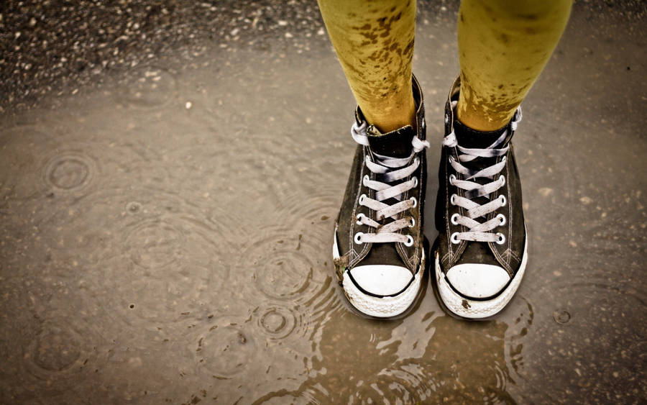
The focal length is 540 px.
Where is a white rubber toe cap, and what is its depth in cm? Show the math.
Position in the image: (478, 279)
Opposite edges: (447, 278), (509, 280)
Apparent span = √((509 - 447)² + (280 - 278)²) = 62 px
Physical span ≈ 6.5 cm
Depth = focal length · physical span / apparent span = 540 · 6.5 / 62 = 56.6 cm
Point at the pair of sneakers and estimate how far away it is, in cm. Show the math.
Position in the image: (460, 217)
Opposite edges: (393, 316), (458, 79)
Apparent span = √((458 - 393)² + (316 - 79)²) = 246 px
Physical span ≈ 26.3 cm
Depth = focal length · physical span / apparent span = 540 · 26.3 / 246 = 57.7 cm
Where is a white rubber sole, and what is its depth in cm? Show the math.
Position in the image: (478, 305)
Opposite edges: (443, 302), (520, 283)
Apparent span = √((520 - 443)² + (302 - 283)²) = 79 px
Physical span ≈ 8.5 cm
Depth = focal length · physical span / apparent span = 540 · 8.5 / 79 = 58.1 cm
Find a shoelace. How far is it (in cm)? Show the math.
Position in the image: (479, 189)
Opposite edges: (454, 101), (474, 239)
Apparent span = √((474 - 454)² + (239 - 101)²) = 139 px
Physical span ≈ 14.8 cm
Depth = focal length · physical span / apparent span = 540 · 14.8 / 139 = 57.5 cm
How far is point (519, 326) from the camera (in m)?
0.593
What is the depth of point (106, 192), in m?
0.699
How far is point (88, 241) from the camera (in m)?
0.670
